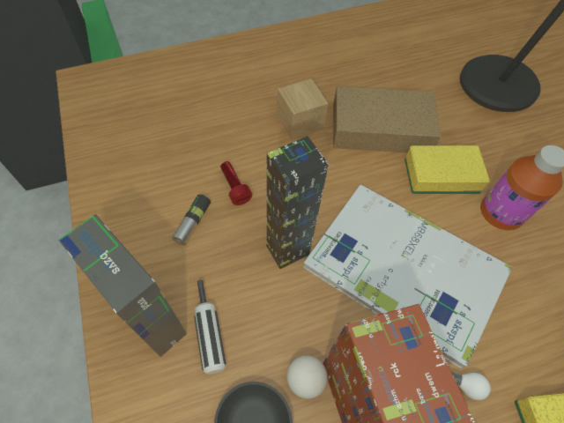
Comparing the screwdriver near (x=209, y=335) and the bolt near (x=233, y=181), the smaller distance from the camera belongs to the screwdriver.
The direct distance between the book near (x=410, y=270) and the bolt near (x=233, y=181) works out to 25.3 cm.
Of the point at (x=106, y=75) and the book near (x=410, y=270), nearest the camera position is the book near (x=410, y=270).
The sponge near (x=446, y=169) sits 58.5 cm from the camera.
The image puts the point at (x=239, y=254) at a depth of 54.5 cm.
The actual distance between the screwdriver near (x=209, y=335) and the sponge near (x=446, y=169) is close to 37.8 cm.
